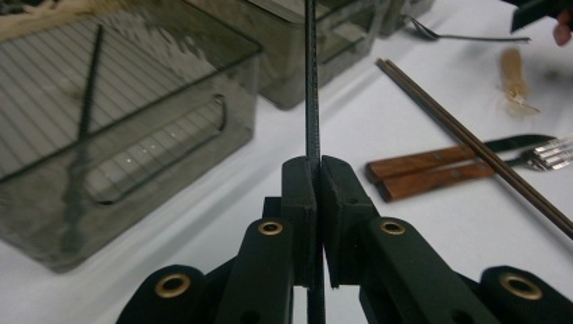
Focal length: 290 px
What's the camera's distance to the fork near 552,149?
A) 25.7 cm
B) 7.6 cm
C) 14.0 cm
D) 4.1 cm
A
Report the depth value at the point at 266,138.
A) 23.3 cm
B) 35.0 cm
A
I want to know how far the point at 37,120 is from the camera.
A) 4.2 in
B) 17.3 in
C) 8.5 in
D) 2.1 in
C
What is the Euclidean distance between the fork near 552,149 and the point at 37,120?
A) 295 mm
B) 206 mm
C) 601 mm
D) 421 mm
D
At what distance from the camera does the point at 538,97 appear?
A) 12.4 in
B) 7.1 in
A
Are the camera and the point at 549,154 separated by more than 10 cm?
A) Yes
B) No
A
